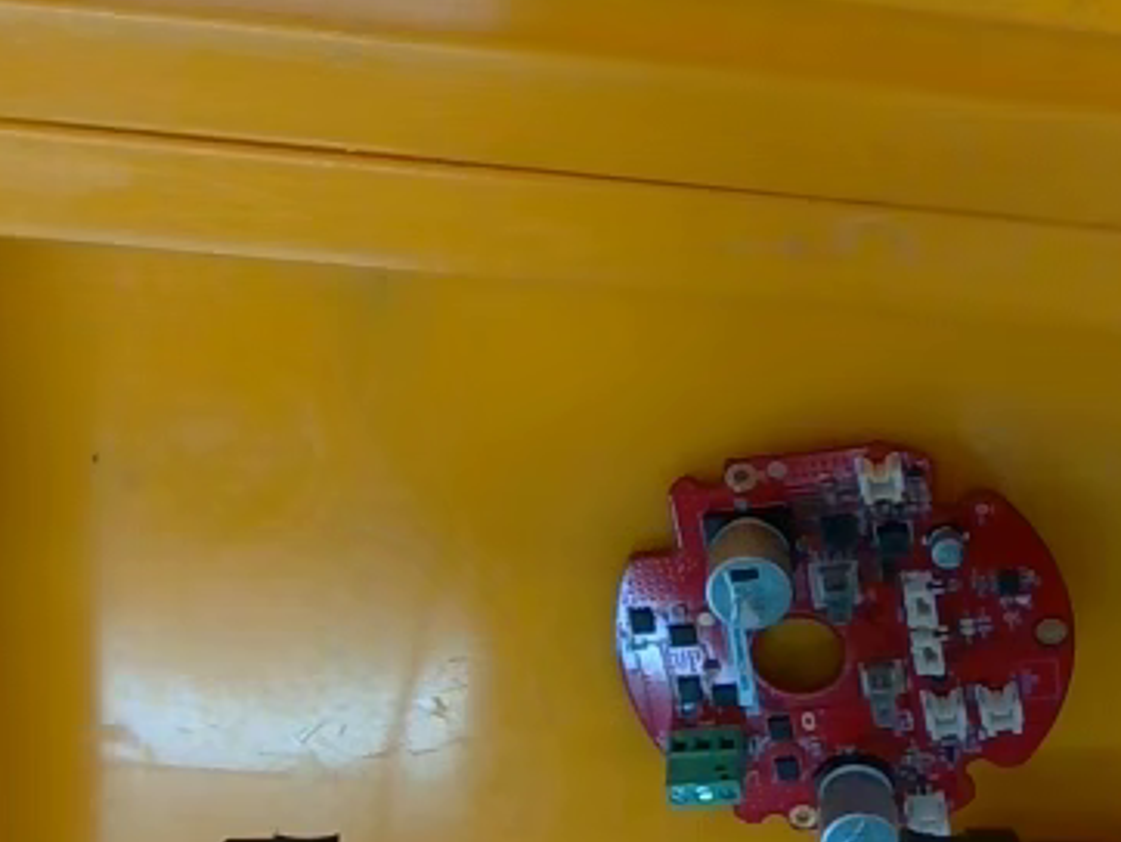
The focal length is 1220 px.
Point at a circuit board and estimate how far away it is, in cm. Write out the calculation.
Location: (939, 633)
Edges: (617, 636), (1073, 636)
Size in pixels = 1073 - 617 = 456 px
Real size ~ 9.1 cm
Distance from the camera = focal length * real size / size in pixels = 1220 * 9.1 / 456 = 24.3 cm
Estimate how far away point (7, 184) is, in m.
0.155
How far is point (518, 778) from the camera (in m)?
0.267
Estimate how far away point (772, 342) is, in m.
0.233
